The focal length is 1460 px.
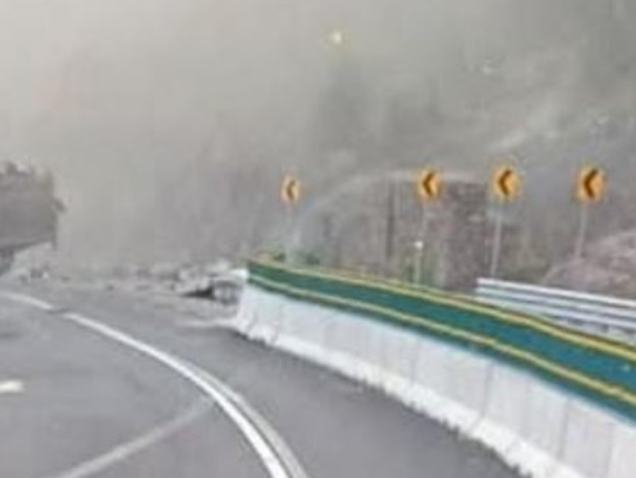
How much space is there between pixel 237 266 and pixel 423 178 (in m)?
16.2

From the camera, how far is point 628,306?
29004 mm

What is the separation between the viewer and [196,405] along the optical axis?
17248 mm

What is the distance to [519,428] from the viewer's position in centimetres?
1378

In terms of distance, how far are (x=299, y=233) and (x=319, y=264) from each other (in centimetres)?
713

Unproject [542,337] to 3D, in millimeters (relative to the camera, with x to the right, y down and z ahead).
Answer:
(2020, 888, 13271)

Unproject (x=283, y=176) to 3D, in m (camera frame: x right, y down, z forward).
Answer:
(-1.44, -2.53, 60.51)

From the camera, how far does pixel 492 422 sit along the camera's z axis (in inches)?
580

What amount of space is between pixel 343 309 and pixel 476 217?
20.9m

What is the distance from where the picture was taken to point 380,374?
1963cm

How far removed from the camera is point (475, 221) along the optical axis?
1667 inches

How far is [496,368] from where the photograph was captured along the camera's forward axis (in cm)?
1494

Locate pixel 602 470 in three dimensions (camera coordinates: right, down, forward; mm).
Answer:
(2131, 1737, 11037)

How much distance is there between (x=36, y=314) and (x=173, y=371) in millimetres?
12022

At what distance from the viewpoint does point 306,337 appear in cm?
2386

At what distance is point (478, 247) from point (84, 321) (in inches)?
605

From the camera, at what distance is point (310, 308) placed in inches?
933
